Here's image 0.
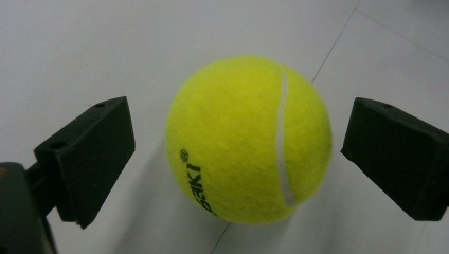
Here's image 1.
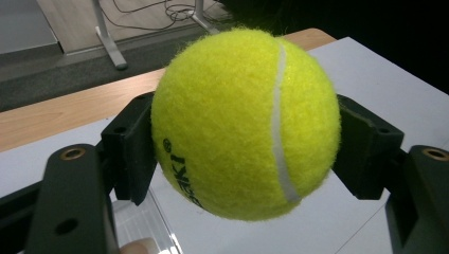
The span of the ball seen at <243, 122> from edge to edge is 54 mm.
